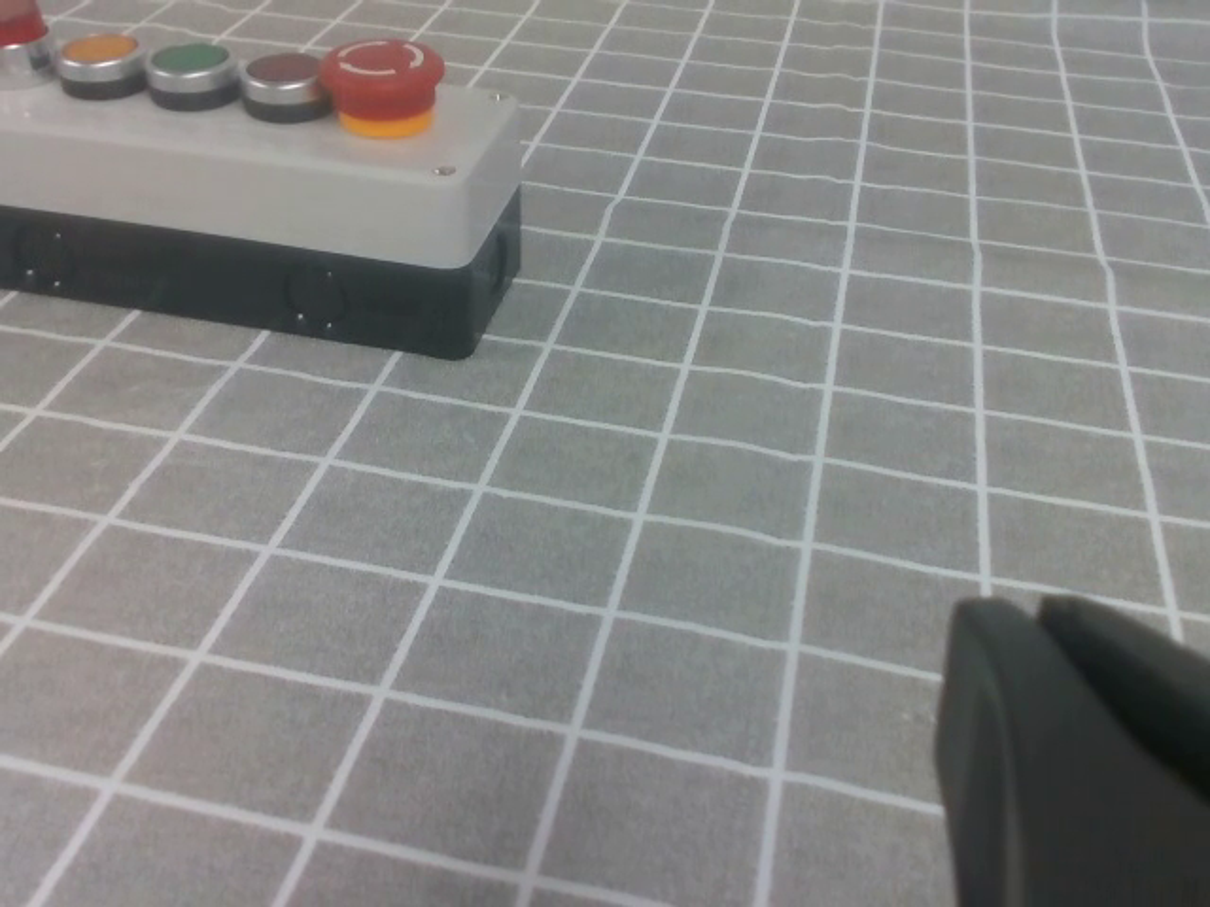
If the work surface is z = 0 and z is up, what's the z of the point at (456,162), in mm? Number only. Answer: 64
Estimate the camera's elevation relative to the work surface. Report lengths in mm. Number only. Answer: 221
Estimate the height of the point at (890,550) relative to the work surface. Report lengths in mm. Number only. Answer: 0
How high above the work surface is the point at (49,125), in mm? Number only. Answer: 65
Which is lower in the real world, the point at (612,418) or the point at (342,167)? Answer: point at (612,418)
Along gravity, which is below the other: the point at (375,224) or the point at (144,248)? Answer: point at (144,248)
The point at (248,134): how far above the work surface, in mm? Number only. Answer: 66
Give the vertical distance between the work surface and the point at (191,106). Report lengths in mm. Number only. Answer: 68
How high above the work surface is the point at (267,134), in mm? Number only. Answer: 66
